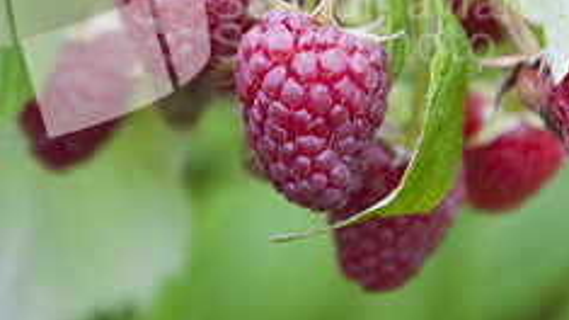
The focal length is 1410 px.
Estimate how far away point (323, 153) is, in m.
0.157
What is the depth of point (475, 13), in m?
0.184
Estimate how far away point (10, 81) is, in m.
0.178
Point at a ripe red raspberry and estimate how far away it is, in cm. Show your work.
Pixel: (311, 105)
Endpoints: (294, 13), (328, 209)
Apparent span = sqrt((328 - 294)^2 + (209 - 13)^2) = 199 px
Real span: about 2.2 cm
Distance from the camera = focal length * real span / apparent span = 1410 * 2.2 / 199 = 15.6 cm
